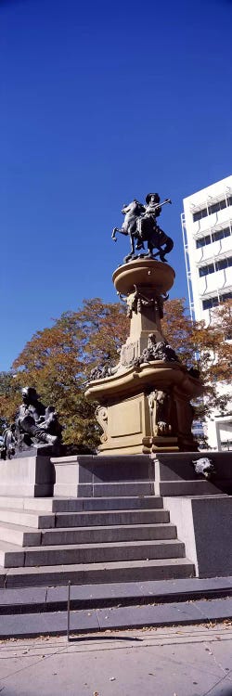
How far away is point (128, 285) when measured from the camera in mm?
14320

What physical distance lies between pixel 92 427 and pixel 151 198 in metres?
12.2

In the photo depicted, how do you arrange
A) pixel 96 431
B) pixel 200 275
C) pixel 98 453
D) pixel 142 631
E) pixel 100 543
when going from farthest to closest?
pixel 200 275 > pixel 96 431 > pixel 98 453 > pixel 100 543 > pixel 142 631

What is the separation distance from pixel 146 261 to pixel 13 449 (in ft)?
22.4

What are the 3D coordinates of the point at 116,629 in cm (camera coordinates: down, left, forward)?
(333, -1, 548)

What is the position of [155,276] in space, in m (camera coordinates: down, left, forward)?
(-2.15, -1.18, 13.88)

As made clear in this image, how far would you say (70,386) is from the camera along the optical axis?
2422 centimetres

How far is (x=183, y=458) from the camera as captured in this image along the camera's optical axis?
10102mm

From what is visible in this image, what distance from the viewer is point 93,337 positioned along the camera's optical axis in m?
25.8

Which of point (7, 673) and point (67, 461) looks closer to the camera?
point (7, 673)

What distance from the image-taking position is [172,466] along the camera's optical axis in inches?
394

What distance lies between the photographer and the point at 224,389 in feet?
138

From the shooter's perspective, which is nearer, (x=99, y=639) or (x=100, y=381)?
(x=99, y=639)

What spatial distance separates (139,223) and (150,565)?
10.8 meters

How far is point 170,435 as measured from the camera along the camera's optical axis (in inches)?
457

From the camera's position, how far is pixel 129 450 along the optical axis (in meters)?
12.2

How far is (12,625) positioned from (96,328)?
879 inches

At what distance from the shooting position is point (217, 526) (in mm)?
7500

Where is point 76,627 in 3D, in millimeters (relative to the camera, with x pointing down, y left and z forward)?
(3266, 460, 5410)

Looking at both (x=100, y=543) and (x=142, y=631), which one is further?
(x=100, y=543)

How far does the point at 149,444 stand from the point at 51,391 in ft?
43.4

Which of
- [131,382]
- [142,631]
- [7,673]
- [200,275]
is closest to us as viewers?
[7,673]

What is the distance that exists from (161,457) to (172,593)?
376 centimetres
